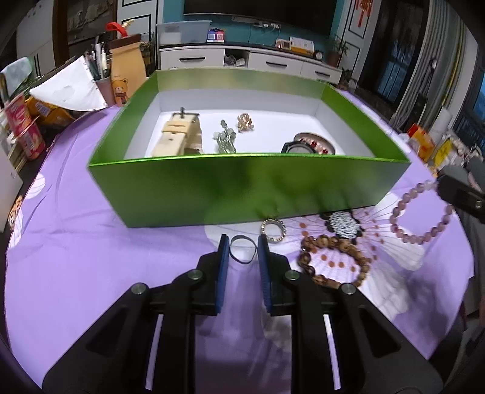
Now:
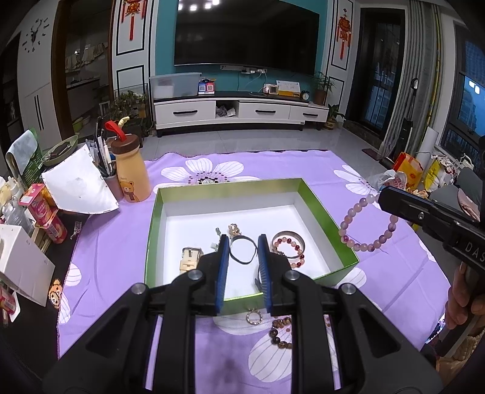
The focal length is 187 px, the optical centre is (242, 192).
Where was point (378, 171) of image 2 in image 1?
hidden
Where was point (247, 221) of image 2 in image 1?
[261, 120]
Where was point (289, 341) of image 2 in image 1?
[327, 276]
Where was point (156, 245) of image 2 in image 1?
[138, 121]
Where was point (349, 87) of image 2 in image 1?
[364, 55]
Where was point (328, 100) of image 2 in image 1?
[342, 63]
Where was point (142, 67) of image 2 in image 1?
[149, 16]
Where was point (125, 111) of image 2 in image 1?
hidden
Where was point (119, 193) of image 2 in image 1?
[110, 97]
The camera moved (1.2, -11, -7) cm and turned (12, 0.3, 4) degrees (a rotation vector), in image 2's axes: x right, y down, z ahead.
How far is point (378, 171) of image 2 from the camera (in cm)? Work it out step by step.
Same point in image 1: hidden, so can't triangulate
Depth ≈ 154.4 cm
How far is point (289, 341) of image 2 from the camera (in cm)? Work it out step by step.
Same point in image 1: (327, 276)
Lens distortion: too large to triangulate
Depth ≈ 18.5 cm
